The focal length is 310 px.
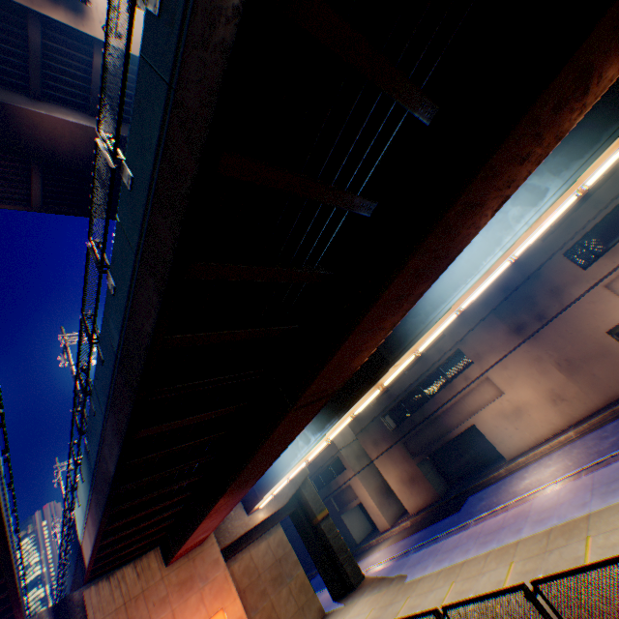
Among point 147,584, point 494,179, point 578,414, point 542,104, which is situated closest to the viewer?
point 542,104

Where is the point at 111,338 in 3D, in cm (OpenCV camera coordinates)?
(-466, 70, 730)

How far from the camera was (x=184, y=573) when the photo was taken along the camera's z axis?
17.1 metres

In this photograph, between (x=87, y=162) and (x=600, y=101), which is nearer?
(x=600, y=101)

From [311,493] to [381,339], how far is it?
21392mm

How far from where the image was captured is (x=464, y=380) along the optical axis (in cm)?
2575

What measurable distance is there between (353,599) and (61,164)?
29324 millimetres

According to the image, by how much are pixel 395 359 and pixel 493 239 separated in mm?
5391

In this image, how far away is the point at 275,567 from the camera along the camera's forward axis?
21.8 meters

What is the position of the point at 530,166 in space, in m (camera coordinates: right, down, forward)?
(4.06, -2.62, 5.69)

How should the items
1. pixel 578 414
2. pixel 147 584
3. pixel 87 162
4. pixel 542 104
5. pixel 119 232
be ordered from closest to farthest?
pixel 542 104 < pixel 119 232 < pixel 87 162 < pixel 147 584 < pixel 578 414

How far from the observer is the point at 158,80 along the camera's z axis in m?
4.30

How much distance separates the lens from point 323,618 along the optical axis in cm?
2041

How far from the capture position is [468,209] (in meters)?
5.49

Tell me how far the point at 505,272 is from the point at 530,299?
8.37 feet

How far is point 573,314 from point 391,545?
23.1 metres

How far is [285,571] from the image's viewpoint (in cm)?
2189

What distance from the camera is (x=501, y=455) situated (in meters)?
26.1

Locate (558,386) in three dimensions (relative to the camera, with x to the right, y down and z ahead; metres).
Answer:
(17.24, 5.32, 21.42)

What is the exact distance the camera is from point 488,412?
80.9 ft

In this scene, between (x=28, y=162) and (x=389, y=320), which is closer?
(x=389, y=320)

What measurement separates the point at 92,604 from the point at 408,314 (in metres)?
20.1

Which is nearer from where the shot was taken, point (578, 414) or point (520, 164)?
point (520, 164)
